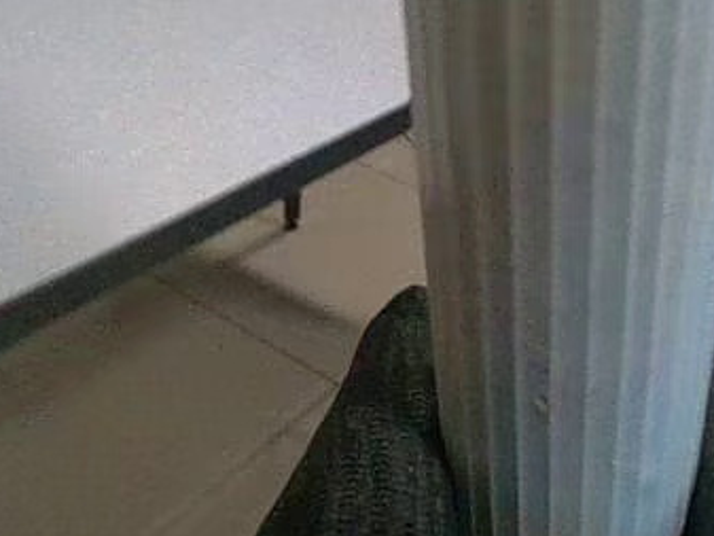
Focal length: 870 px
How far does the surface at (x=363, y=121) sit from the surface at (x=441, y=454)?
321 millimeters
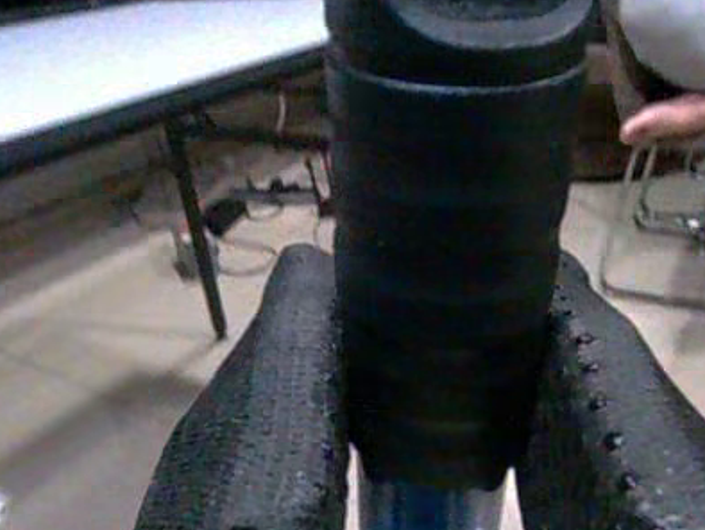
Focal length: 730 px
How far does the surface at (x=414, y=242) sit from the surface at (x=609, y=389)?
23 millimeters
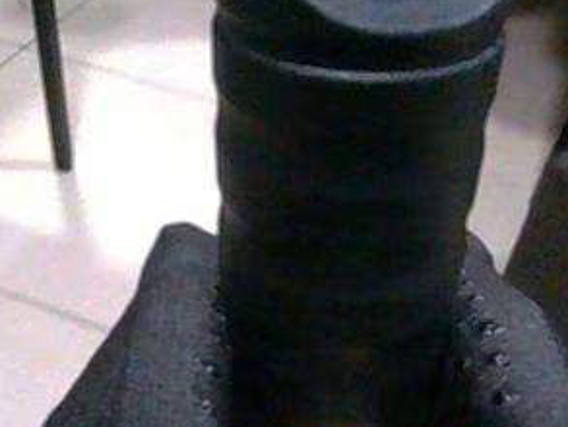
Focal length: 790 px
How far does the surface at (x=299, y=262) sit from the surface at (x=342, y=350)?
10 millimeters
